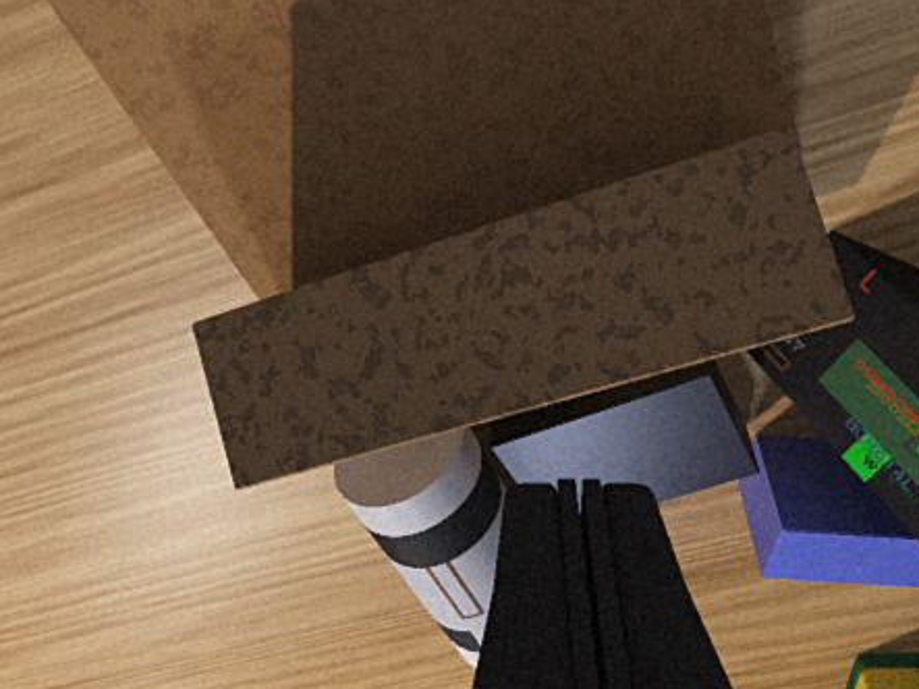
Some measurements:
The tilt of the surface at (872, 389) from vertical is 37°.
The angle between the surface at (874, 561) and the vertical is 90°.
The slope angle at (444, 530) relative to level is 24°.
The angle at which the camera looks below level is 48°.
